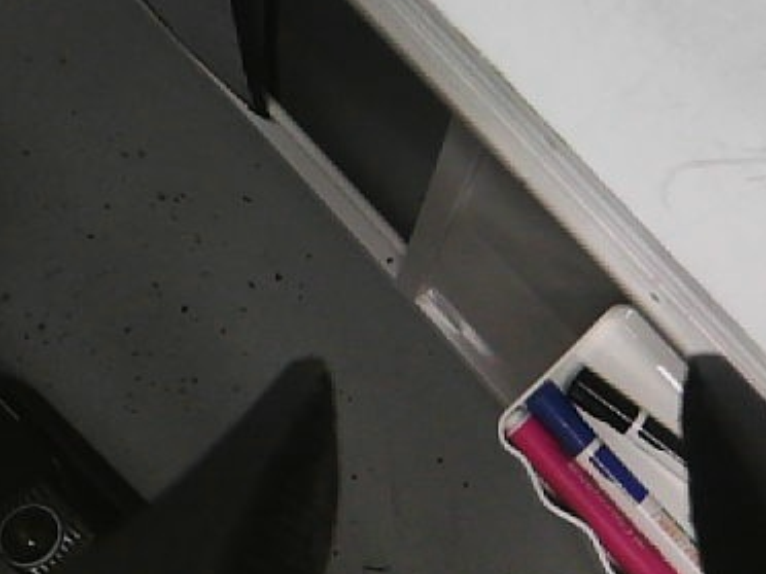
Q: Sideways move to line up with the marker at pixel (637,556), please. Measure in mm. No need to be exact.
A: 53 mm right.
Q: What is the remaining forward travel for the fingers to reach the marker at pixel (637,556)? Measure in mm. No need to be exact.
A: Around 242 mm.
